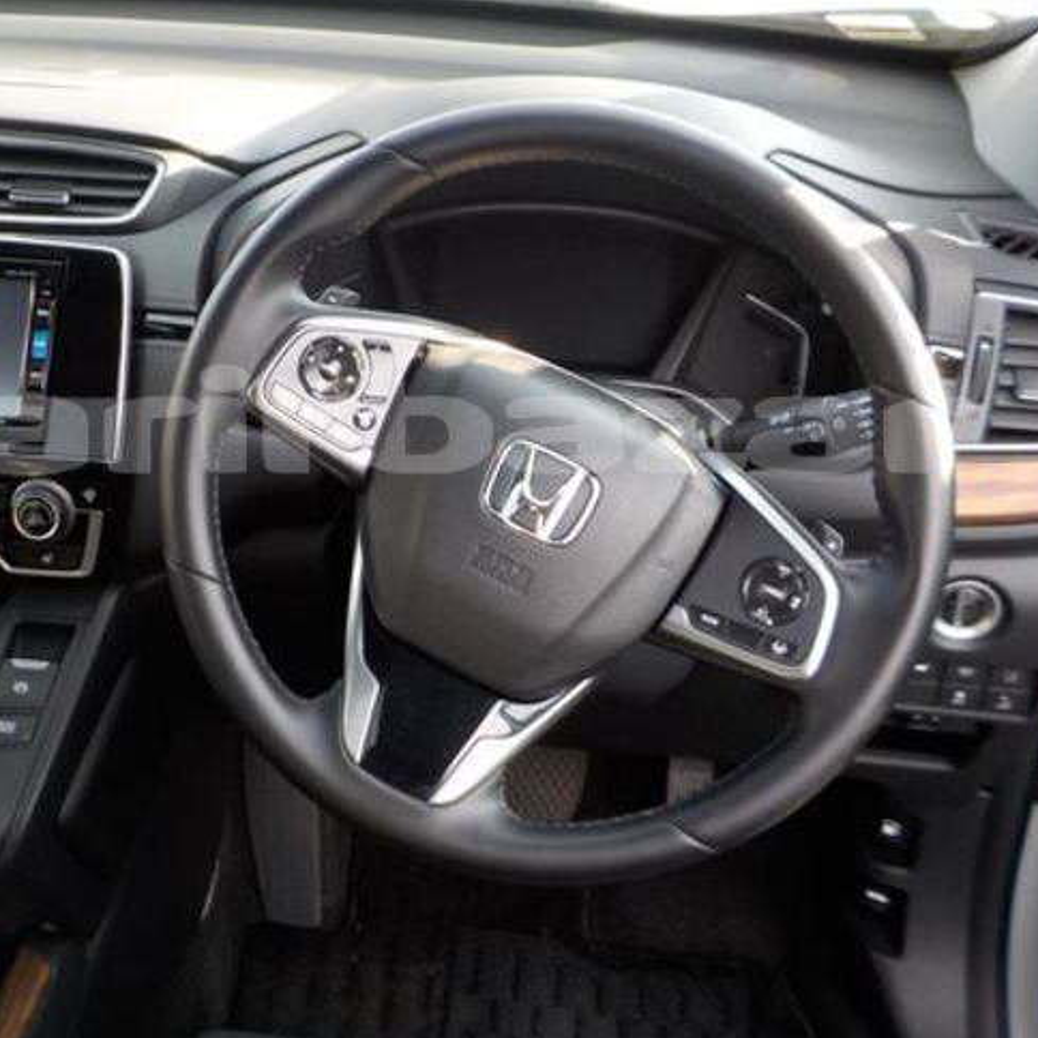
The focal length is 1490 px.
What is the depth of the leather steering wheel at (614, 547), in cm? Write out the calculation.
Opposite edges: (161, 493), (953, 493)
Physical size ≈ 38.7 cm
Apparent size = 953 − 161 = 792 px
Depth = focal length × physical size / apparent size = 1490 × 38.7 / 792 = 72.8 cm
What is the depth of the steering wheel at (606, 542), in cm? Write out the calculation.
Opposite edges: (162, 488), (957, 488)
Physical size ≈ 38.8 cm
Apparent size = 957 − 162 = 795 px
Depth = focal length × physical size / apparent size = 1490 × 38.8 / 795 = 72.7 cm
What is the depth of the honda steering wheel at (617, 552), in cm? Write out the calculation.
Opposite edges: (159, 488), (956, 488)
Physical size ≈ 38.9 cm
Apparent size = 956 − 159 = 797 px
Depth = focal length × physical size / apparent size = 1490 × 38.9 / 797 = 72.7 cm
